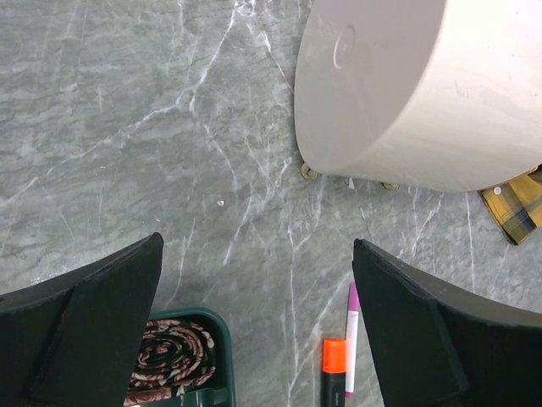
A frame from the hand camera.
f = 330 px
<question>can u tell if the pink pen at pixel (351, 326) is left or right of gripper</question>
<answer>right</answer>
<question>what's the forward distance to the pink pen at pixel (351, 326) from the fingertips along the tool axis
Give it in cm. Digits only.</question>
<answer>5.7</answer>
